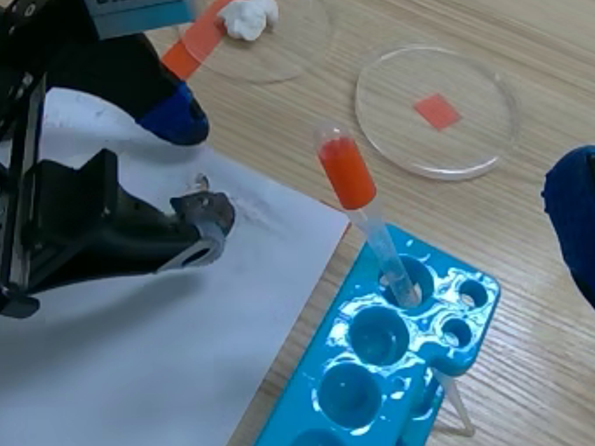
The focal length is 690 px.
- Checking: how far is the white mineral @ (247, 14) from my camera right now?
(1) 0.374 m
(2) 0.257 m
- 1
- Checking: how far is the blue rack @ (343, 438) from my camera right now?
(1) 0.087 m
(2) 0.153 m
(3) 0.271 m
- 3
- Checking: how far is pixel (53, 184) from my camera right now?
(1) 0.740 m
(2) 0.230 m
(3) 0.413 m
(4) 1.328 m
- 2
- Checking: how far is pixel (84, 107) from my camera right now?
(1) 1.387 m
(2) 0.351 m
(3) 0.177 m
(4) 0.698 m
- 2
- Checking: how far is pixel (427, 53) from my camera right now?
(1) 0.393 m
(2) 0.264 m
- 1
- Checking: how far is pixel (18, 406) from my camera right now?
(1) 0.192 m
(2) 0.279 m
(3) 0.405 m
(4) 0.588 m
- 2
